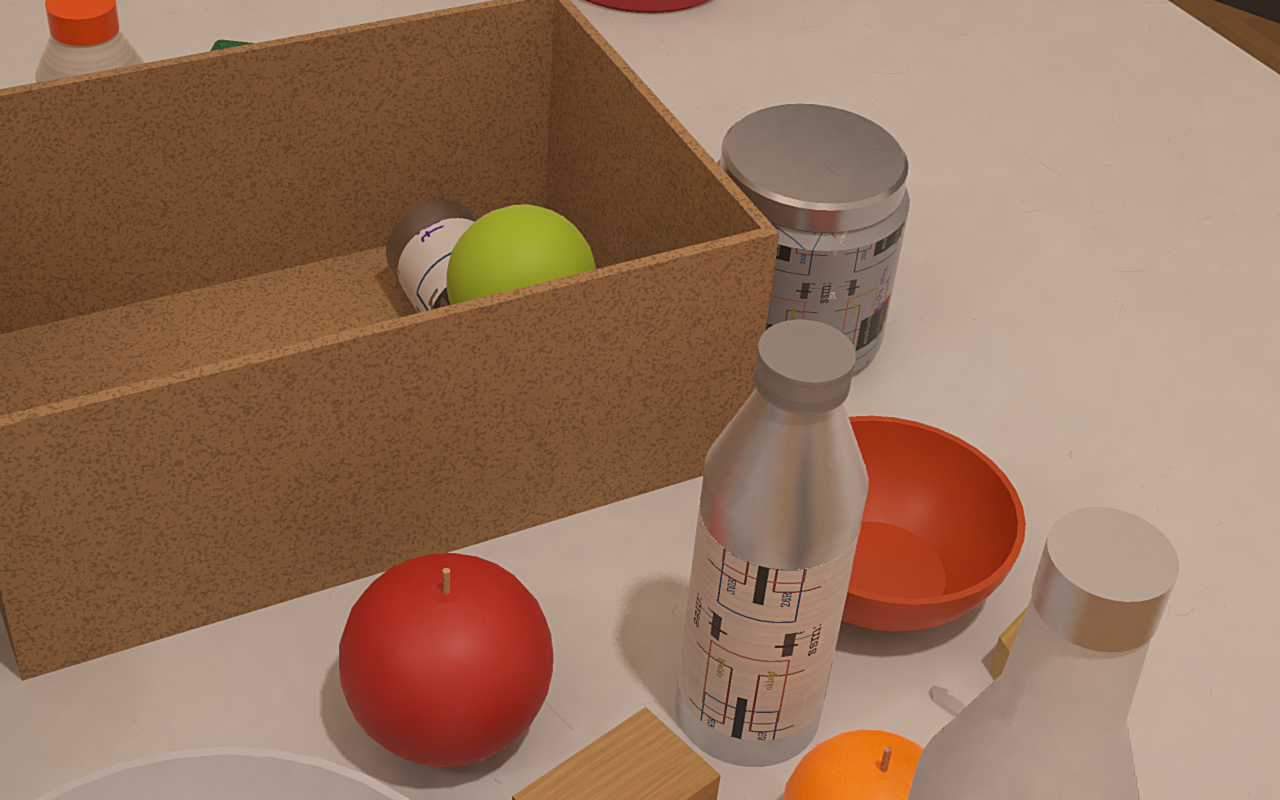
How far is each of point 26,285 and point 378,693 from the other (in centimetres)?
29.4

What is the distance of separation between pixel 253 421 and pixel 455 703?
12.2cm

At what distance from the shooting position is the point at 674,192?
0.754 m

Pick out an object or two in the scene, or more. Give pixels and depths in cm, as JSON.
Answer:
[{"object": "bowl", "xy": [928, 527], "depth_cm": 73.6}]

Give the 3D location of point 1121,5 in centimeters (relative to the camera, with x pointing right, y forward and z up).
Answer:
(29.0, 109.6, 23.8)

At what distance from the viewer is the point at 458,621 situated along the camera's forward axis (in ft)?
1.978

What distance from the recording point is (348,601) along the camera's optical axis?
69.5cm

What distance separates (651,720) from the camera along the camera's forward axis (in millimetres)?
605

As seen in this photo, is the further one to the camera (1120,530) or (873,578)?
(873,578)

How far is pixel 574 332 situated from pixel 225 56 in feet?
0.685

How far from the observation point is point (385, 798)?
565 mm

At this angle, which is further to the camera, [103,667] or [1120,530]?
[103,667]

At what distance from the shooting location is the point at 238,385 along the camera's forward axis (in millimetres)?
616

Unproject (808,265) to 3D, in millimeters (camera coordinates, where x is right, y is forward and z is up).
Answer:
(70, 759, 56)

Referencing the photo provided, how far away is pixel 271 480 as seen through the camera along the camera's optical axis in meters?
0.650

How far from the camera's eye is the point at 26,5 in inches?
39.76

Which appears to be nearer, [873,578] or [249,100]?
[873,578]

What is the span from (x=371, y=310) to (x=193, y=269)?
8.2cm
